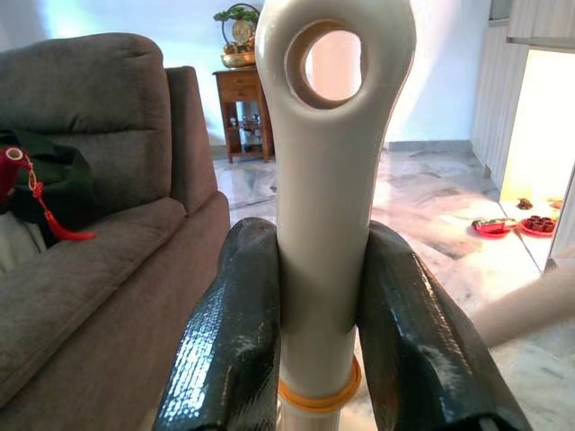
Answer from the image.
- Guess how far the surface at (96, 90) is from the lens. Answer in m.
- 0.833 m.
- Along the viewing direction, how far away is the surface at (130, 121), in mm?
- 851 mm from the camera.
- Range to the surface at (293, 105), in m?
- About 0.063 m from the camera.
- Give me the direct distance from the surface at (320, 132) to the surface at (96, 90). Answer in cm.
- It comes to 92.8 cm.
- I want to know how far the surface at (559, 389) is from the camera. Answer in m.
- Depth: 0.936 m.
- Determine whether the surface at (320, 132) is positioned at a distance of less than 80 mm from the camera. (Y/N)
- Y
